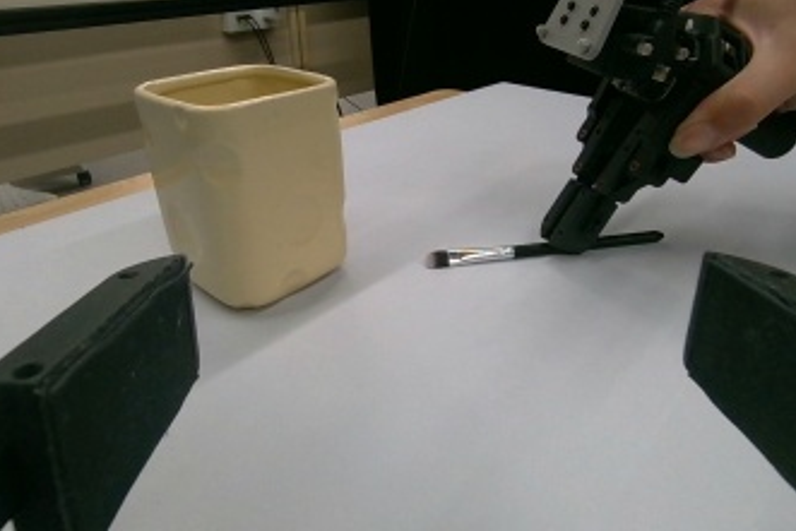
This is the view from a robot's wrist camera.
From the camera's view, which side of the brush at 455,258 should you push, left or right, to slide it toward the cup at 239,121? right
If you cut the photo vertically between the cup at 239,121 and the brush at 455,258, would the brush at 455,258 be on the right-hand piece? yes
